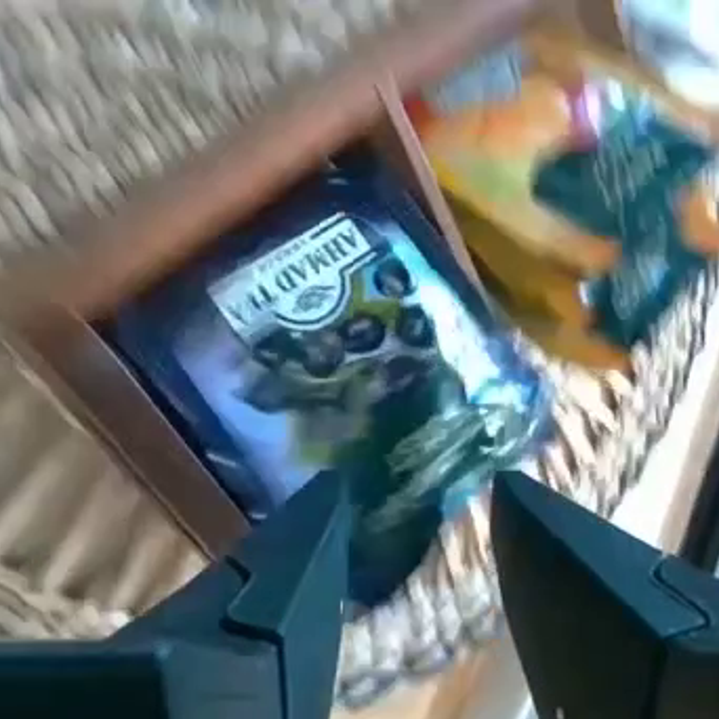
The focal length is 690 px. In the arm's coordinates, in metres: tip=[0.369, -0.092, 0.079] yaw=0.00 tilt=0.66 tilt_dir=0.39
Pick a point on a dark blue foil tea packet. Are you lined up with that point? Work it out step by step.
Dark blue foil tea packet: at (335, 345)
Spot straight below the gripper: (338, 462)
Gap right in the image ≈ 0.002 m
Gap up in the image ≈ 0.022 m
Image right, in the arm's axes = (cos(yaw), sin(yaw)) = (cos(0.00), sin(0.00)) = (1.000, 0.000)
Image up, in the arm's axes = (-sin(yaw), cos(yaw)) = (0.000, 1.000)
Move = gap right · image right + gap up · image up = 0.002 · (1.000, 0.000) + 0.022 · (0.000, 1.000) = (0.002, 0.022) m
Goal = tip + move = (0.369, -0.092) + (0.002, 0.022) = (0.371, -0.070) m
Length of the move = √(0.002² + 0.022²) = 0.022 m
Lined up (within 0.02 m)? 0.022 ≥ 0.02, so no
